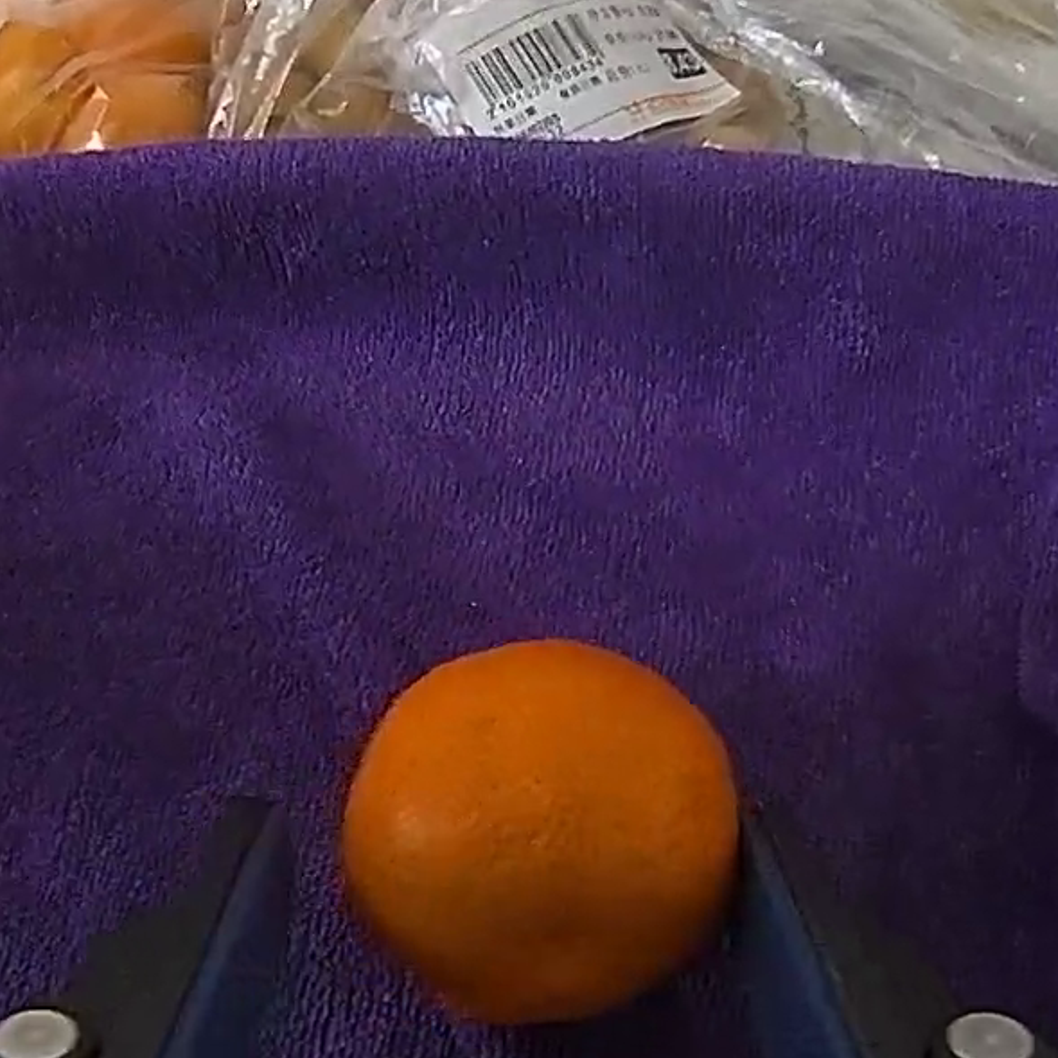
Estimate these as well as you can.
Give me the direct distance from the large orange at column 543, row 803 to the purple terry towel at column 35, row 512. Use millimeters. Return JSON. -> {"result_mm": 116}
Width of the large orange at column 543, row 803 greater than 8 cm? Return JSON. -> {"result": false}
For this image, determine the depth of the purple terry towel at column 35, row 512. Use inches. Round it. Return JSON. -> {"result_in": 7}
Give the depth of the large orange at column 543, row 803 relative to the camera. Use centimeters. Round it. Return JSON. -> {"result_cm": 10}
